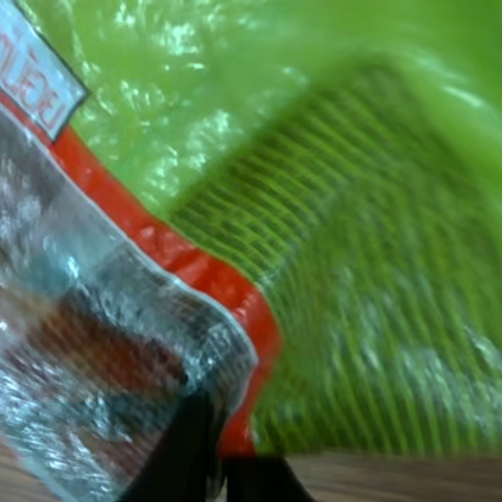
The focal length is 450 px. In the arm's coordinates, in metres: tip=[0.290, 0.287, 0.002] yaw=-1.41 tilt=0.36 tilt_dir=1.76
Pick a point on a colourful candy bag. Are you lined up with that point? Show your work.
Colourful candy bag: at (292, 208)
Going straight down, the gripper lands at: (229, 390)
Gap right in the image ≈ 0.010 m
Gap up in the image ≈ 0.042 m
Image right, in the arm's axes = (cos(yaw), sin(yaw)) = (cos(-1.41), sin(-1.41)) = (0.160, -0.987)
Image up, in the arm's axes = (-sin(yaw), cos(yaw)) = (0.987, 0.160)
Move = gap right × image right + gap up × image up = 0.010 × (0.160, -0.987) + 0.042 × (0.987, 0.160) = (0.043, -0.003) m
Target = tip + move = (0.290, 0.287) + (0.043, -0.003) = (0.333, 0.284) m
Distance to move = √(0.043² + (-0.003)²) = 0.043 m
Lined up (within 0.02 m)? 0.043 ≥ 0.02, so no
